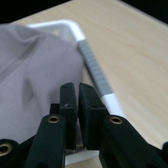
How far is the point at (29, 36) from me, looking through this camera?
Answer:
0.192 m
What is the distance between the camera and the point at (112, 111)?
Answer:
0.125 m
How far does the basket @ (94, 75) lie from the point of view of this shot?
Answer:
0.157 m
